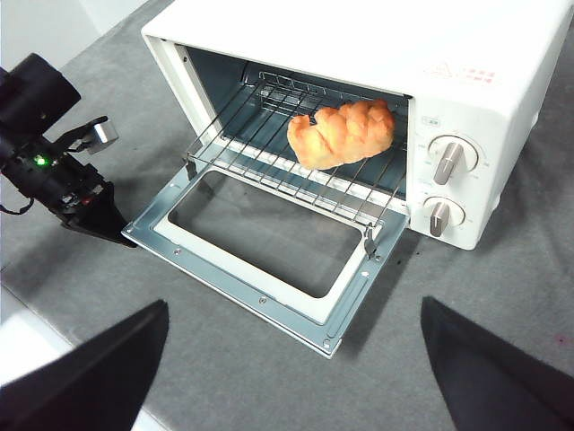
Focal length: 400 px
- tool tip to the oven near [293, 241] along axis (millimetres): 331
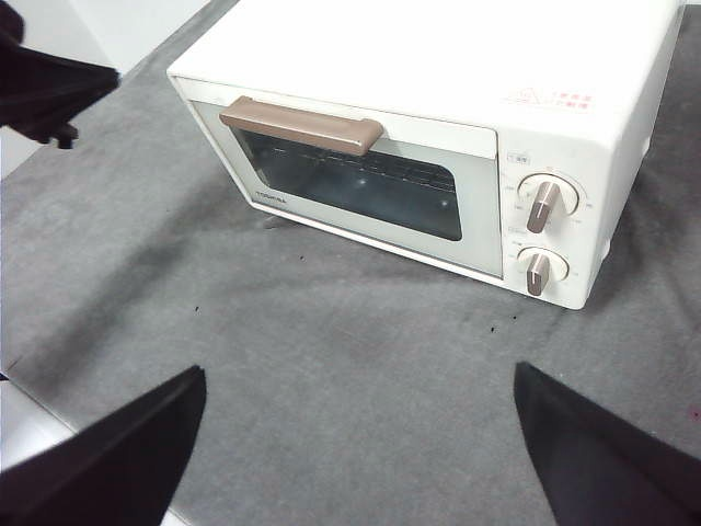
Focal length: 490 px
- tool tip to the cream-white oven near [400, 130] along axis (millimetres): 242
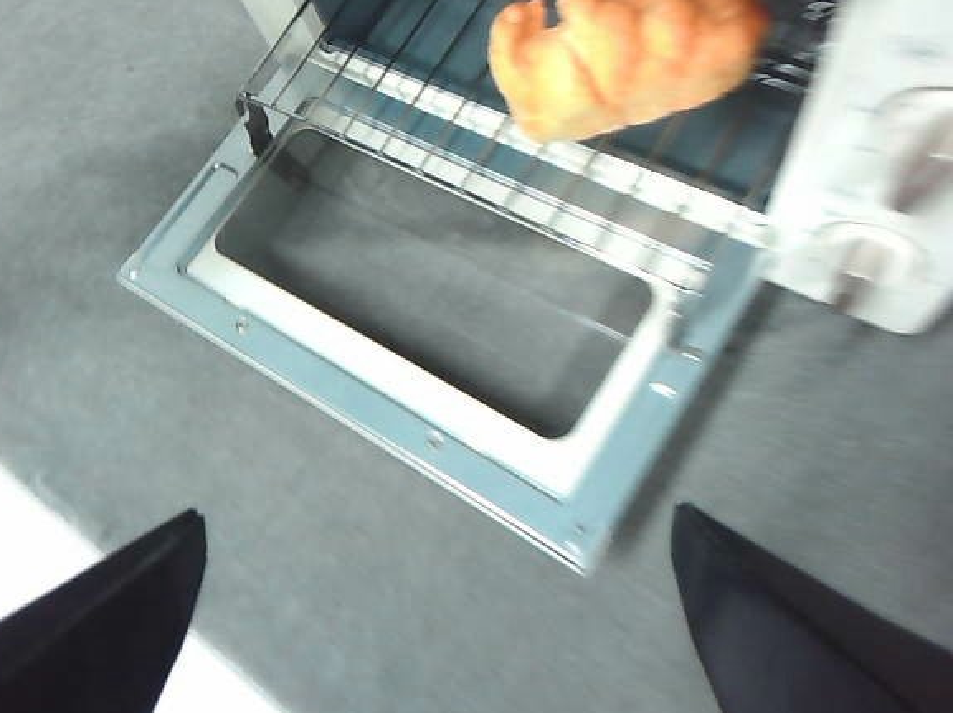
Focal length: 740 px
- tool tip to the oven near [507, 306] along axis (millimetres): 279
